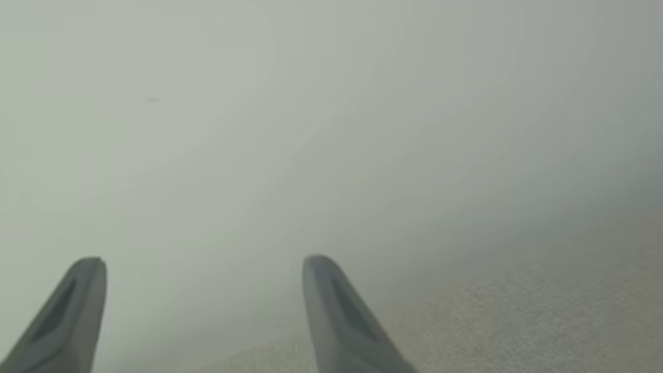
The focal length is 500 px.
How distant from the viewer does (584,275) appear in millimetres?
362

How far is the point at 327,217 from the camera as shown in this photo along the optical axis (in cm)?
52.1

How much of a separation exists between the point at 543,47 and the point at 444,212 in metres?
0.171

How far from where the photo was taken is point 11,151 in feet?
1.377

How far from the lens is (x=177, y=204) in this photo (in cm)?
47.9

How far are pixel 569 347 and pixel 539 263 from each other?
86 mm

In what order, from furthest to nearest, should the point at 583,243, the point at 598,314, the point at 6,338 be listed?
the point at 6,338 > the point at 583,243 > the point at 598,314

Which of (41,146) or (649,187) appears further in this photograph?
(649,187)

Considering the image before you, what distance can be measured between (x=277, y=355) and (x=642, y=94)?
0.426 m

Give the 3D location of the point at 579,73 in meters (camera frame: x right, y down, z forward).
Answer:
(0.220, -0.100, 0.516)

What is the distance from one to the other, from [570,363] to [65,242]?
17.23 inches

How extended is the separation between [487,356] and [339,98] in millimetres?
256

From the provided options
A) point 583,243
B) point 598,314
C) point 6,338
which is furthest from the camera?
point 6,338

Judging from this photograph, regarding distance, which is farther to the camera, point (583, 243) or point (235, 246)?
point (235, 246)

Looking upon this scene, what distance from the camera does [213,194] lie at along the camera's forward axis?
0.483m

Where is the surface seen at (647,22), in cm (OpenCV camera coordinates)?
(27.2, -14.2, 51.0)

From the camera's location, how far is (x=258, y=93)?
45.4 centimetres

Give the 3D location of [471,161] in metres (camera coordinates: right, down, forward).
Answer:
(0.131, -0.023, 0.530)

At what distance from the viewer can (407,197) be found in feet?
1.743

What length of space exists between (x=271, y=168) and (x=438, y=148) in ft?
0.527

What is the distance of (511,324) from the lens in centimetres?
33.4

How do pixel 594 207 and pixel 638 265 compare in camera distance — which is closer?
pixel 638 265

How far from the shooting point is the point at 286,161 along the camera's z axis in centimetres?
48.6
